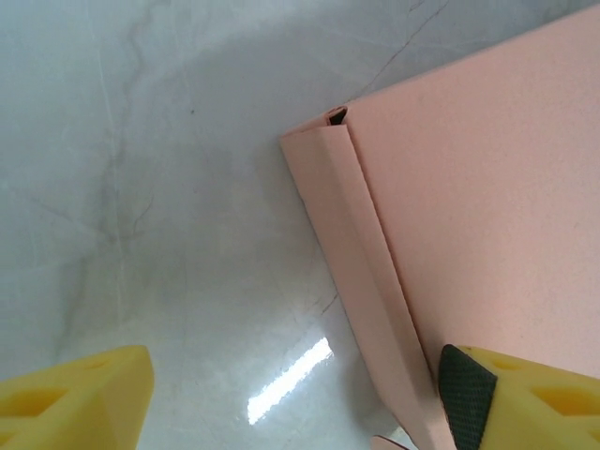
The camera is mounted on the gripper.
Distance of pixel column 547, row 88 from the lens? 9.6 centimetres
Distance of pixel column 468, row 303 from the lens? 9.6 centimetres
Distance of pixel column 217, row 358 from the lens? 11.7 centimetres
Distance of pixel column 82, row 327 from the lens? 10.4 centimetres
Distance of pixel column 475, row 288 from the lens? 9.6 centimetres
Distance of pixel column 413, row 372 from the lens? 9.4 centimetres
